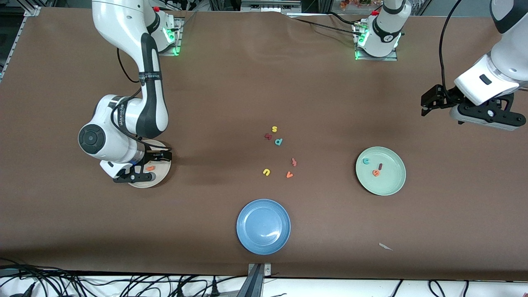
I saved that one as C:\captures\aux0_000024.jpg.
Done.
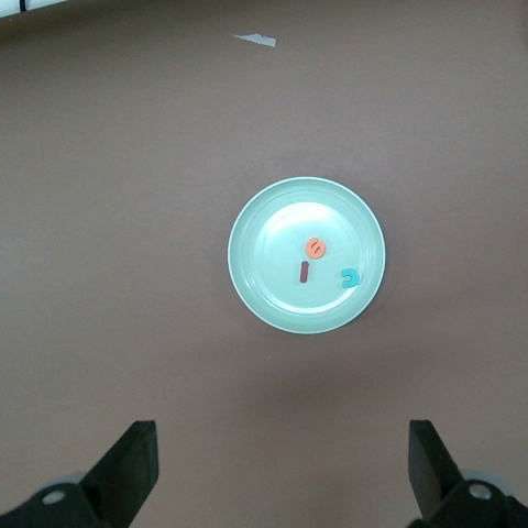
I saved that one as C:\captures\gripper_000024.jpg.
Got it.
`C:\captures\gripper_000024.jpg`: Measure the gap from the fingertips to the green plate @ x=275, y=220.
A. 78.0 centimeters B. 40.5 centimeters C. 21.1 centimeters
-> B
